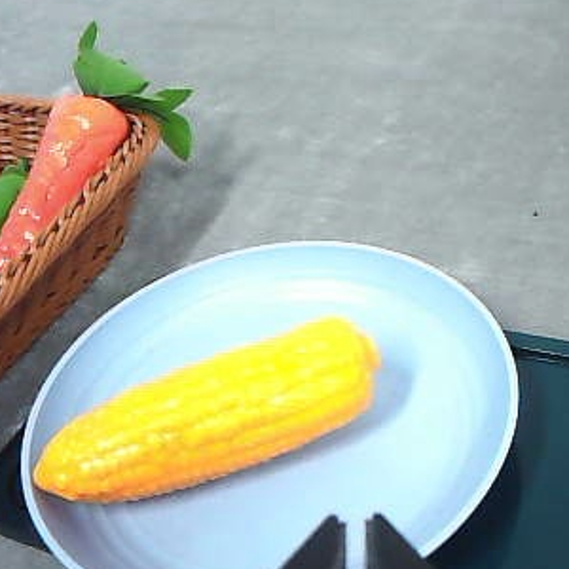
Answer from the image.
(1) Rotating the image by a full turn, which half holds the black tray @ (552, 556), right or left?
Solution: right
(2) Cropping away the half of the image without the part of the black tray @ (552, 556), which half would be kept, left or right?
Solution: right
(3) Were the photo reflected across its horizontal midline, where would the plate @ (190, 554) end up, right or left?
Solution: left
